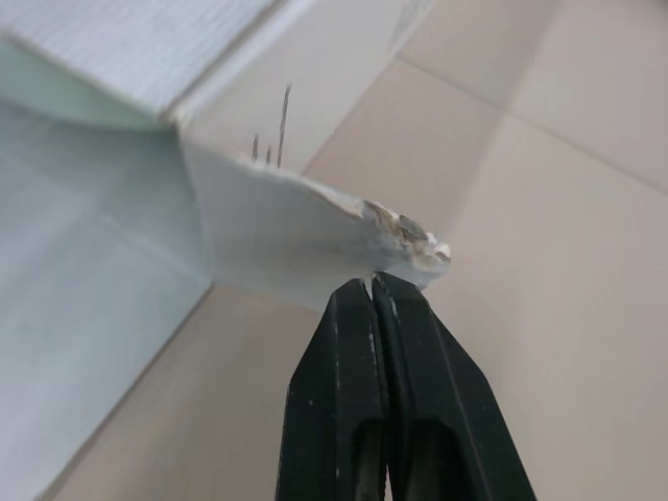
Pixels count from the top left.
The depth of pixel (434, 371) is 0.062 meters.
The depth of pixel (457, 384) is 0.062 meters.
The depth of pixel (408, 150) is 0.178 meters.
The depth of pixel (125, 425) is 0.112 meters.
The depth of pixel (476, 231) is 0.166 meters.
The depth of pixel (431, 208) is 0.168 meters.
